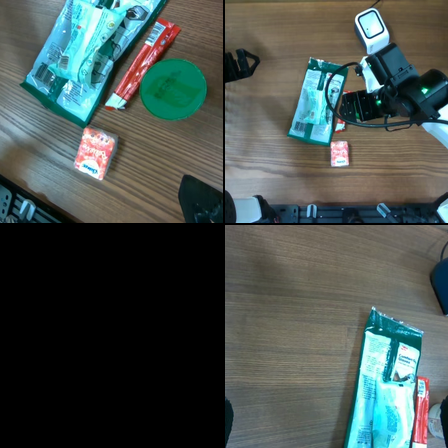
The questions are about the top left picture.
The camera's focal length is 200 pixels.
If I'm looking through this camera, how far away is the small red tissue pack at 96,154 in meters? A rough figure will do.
0.32

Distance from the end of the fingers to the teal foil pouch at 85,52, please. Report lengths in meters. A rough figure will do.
0.22

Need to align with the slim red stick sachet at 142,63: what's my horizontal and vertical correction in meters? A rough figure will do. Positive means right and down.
(0.08, -0.01)

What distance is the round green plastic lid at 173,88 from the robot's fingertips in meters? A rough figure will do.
0.16

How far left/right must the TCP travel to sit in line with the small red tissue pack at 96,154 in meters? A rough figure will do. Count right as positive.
0.02

